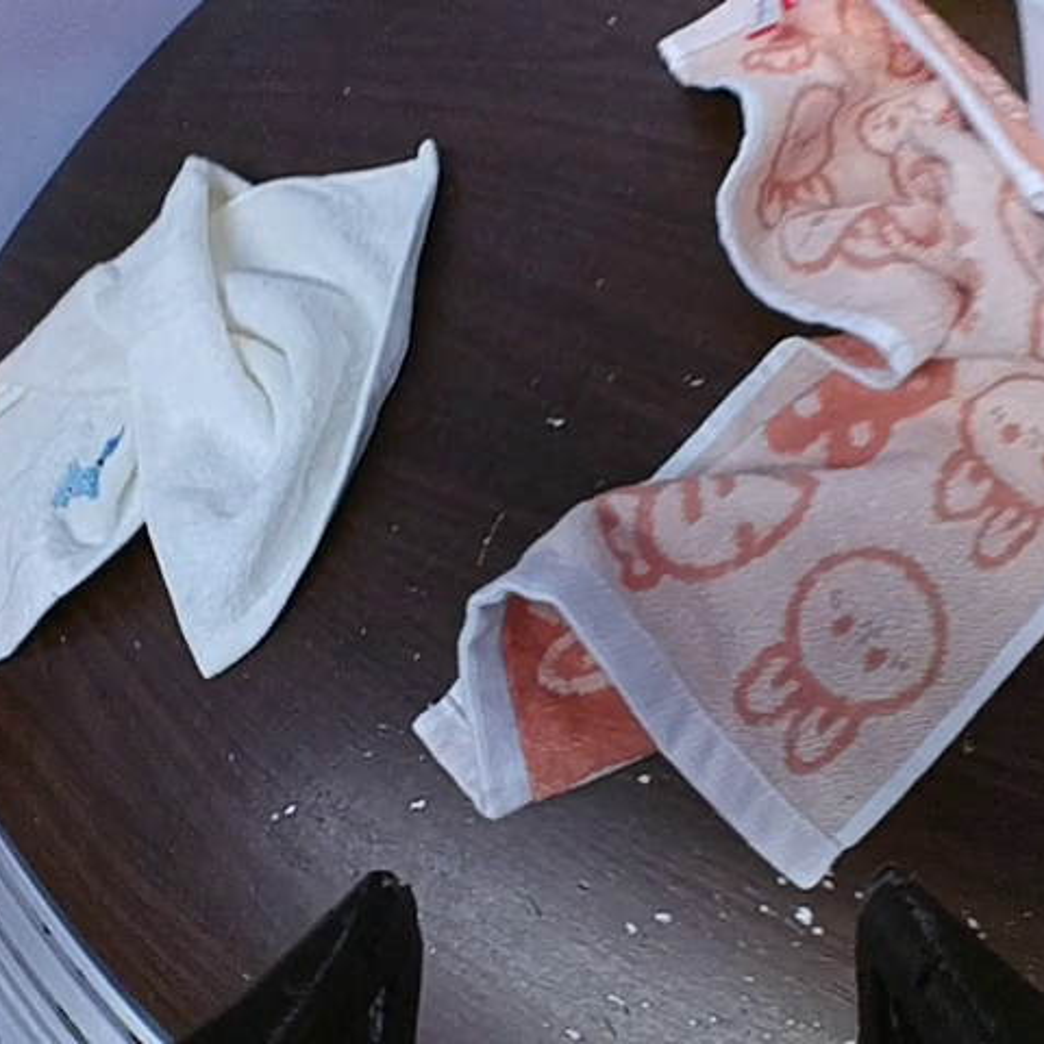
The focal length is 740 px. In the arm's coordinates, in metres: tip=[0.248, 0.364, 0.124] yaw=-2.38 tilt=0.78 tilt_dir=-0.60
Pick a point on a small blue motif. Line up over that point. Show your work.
Small blue motif: pixel (81, 479)
Where the gripper would land: (715, 839)
Error right in the picture ≈ -0.268 m
Error up in the picture ≈ 0.132 m
Picture right, in the arm's axes = (cos(yaw), sin(yaw)) = (cos(-2.38), sin(-2.38)) = (-0.724, -0.690)
Picture up, in the arm's axes = (-sin(yaw), cos(yaw)) = (0.690, -0.724)
Move = error right × picture right + error up × picture up = -0.268 × (-0.724, -0.690) + 0.132 × (0.690, -0.724) = (0.285, 0.089) m
Goal = tip + move = (0.248, 0.364) + (0.285, 0.089) = (0.533, 0.453) m
Distance to move = √(0.285² + 0.089²) = 0.299 m
Lined up to begin with (within 0.02 m)? 0.299 ≥ 0.02, so no
